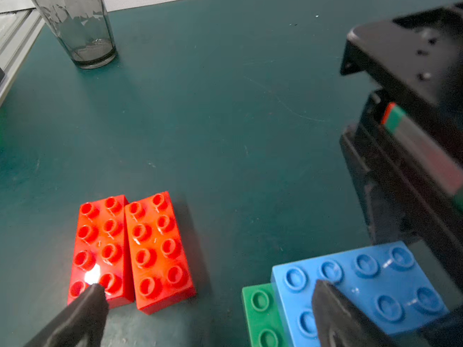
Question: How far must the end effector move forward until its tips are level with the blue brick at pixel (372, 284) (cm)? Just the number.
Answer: 1.1

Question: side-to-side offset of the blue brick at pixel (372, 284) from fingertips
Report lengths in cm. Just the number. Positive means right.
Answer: 7.7

